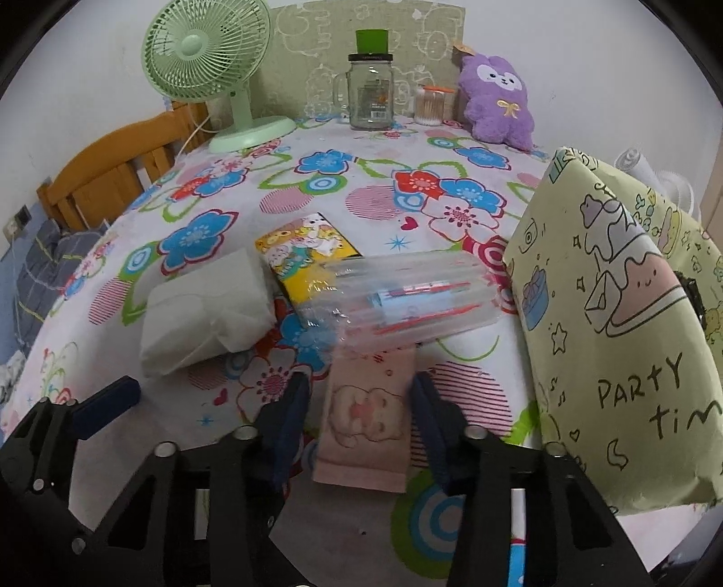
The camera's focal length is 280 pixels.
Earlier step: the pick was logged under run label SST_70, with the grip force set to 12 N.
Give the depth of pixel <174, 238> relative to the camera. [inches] 8.9 inches
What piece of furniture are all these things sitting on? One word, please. Table
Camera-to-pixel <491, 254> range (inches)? 7.5 inches
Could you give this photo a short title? Gripper over a cluttered flowery tabletop
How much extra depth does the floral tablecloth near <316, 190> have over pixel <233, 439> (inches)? 7.3 inches
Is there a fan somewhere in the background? Yes, a pale green fan stands at the back left.
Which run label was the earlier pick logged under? The earlier pick was logged under run label SST_70.
